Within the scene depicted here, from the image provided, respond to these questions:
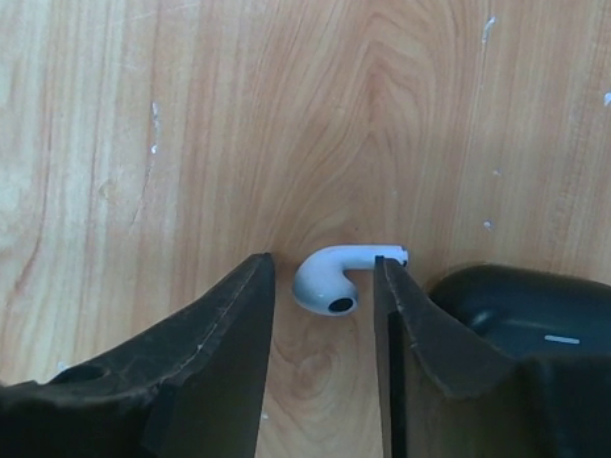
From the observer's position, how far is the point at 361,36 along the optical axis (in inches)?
5.46

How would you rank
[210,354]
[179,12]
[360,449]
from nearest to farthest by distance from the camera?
[210,354], [179,12], [360,449]

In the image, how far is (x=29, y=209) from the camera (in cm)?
14.6

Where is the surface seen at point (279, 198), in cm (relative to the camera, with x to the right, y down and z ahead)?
(-0.6, -0.8, 14.9)

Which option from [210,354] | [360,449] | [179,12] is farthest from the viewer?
[360,449]

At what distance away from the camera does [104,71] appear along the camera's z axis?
5.40 inches

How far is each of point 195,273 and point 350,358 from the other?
0.165 feet

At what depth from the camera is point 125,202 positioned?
0.147m

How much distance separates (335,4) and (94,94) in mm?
62

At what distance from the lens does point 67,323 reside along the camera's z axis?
0.155 m

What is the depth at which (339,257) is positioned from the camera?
0.153m

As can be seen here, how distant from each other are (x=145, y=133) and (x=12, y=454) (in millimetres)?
109

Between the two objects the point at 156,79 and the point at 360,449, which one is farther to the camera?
the point at 360,449

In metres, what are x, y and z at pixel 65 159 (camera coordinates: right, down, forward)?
(-0.059, -0.017, 0.143)

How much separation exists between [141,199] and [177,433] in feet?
0.290

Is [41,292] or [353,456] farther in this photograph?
[353,456]

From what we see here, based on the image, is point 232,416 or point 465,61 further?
point 465,61

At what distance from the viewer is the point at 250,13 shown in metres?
0.136

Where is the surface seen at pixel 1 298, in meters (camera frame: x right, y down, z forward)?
(-0.078, 0.018, 0.151)

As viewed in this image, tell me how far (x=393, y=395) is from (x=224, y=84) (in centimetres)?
8.4

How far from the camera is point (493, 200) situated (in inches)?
6.02

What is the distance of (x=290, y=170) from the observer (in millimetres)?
147

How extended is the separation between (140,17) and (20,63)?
0.030 m
